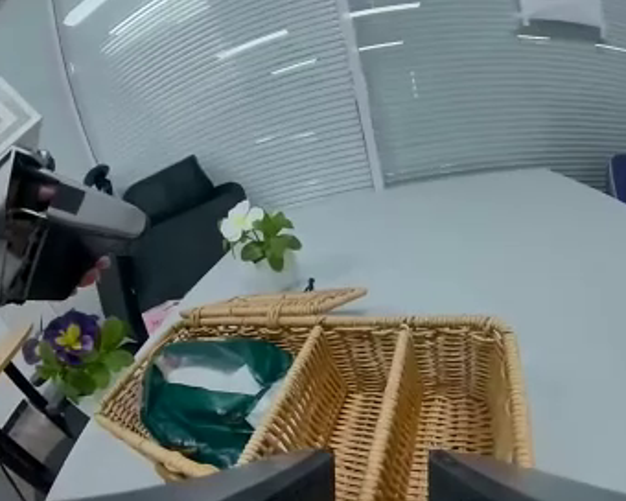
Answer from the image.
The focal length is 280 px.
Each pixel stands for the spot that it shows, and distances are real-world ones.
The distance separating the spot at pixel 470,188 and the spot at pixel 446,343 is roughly 679 mm.
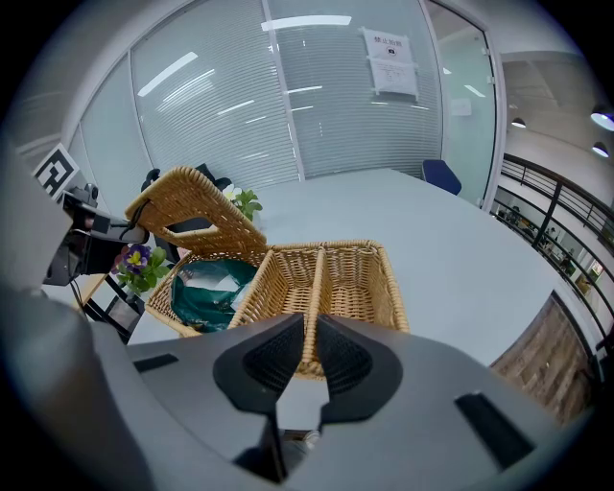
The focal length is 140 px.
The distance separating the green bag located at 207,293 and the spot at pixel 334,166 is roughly 944 mm.
